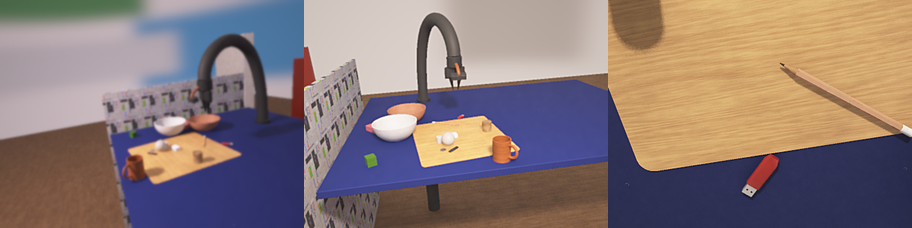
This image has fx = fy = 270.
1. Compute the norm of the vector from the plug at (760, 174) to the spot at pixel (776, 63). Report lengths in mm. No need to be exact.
113 millimetres
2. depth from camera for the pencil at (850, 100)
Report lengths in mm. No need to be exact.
238 millimetres
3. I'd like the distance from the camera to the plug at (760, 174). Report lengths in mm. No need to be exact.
268 millimetres
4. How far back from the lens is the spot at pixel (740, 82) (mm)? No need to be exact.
244 millimetres
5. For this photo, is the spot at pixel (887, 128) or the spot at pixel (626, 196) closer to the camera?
the spot at pixel (887, 128)
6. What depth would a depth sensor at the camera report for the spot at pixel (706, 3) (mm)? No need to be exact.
222 millimetres
